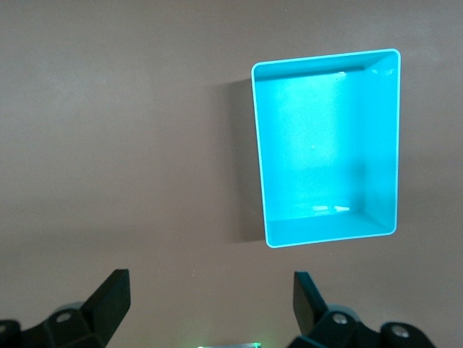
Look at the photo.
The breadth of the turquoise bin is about 251 mm.
